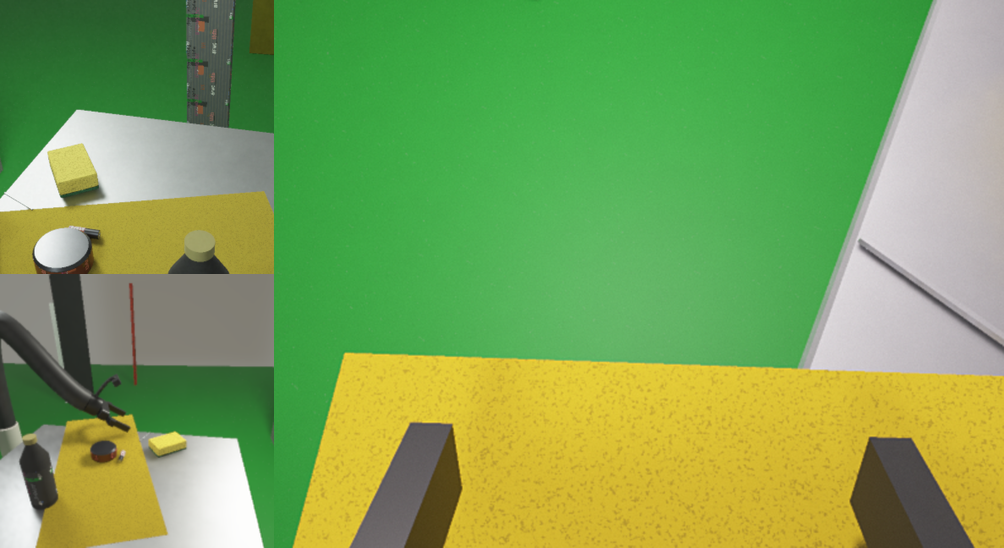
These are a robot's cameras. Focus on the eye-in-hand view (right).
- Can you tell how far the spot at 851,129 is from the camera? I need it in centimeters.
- 122.6 cm.
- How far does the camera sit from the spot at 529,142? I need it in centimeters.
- 127.1 cm.
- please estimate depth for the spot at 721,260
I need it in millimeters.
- 1116 mm.
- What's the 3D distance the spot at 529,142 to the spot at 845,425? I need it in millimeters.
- 1176 mm.
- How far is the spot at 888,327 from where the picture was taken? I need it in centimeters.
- 19.2 cm.
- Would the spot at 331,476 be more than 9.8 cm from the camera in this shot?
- Yes.
